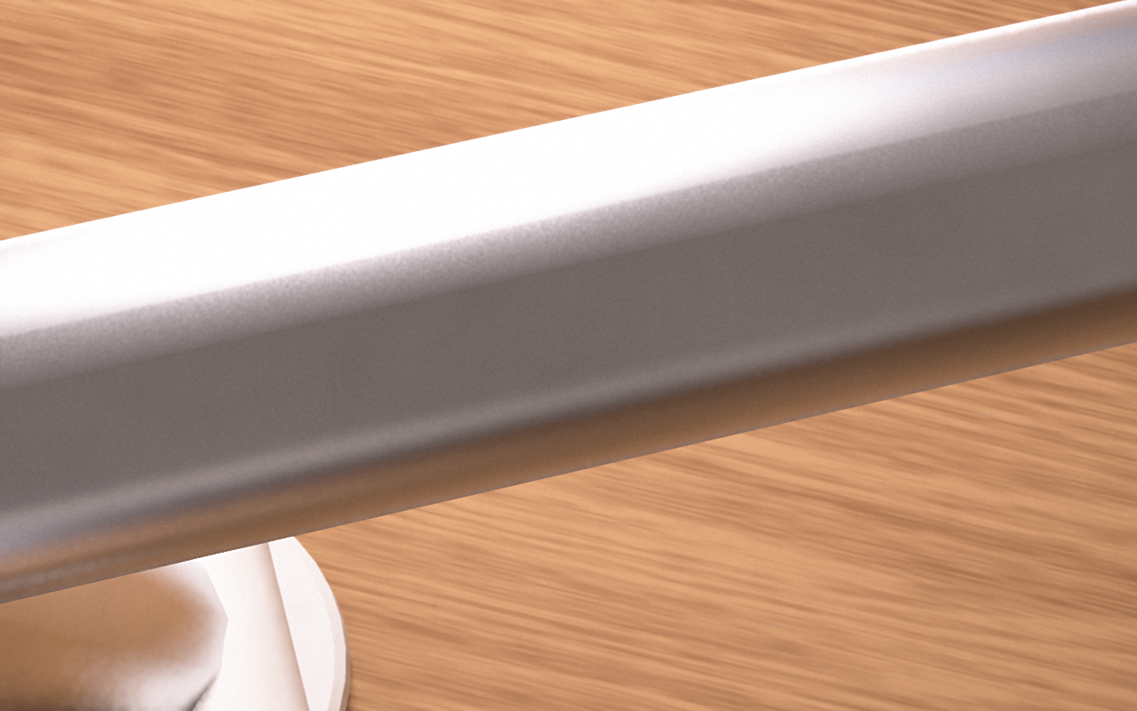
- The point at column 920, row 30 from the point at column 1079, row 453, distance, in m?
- about 0.185 m
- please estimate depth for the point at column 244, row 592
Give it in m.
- about 1.045 m
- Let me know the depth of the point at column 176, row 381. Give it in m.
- about 0.627 m
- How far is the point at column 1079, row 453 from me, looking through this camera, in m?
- about 1.182 m
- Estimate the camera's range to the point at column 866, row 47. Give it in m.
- about 1.215 m
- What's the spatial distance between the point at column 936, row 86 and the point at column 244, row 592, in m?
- about 0.452 m
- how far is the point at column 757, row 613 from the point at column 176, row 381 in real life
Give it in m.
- about 0.572 m
